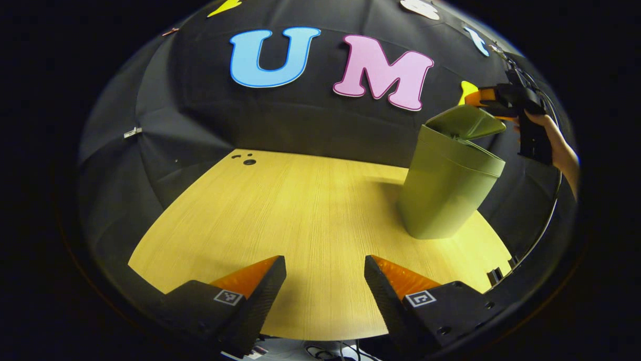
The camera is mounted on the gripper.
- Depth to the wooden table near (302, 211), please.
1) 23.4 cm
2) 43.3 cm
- 2
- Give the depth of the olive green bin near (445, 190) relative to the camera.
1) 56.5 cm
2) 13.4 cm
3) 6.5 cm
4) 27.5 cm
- 4
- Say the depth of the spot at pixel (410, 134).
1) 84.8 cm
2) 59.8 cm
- 2
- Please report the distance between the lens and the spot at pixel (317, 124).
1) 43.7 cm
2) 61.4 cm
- 2
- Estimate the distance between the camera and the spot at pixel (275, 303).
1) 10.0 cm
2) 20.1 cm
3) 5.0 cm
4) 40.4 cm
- 2
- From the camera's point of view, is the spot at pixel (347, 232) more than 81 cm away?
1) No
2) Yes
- 1
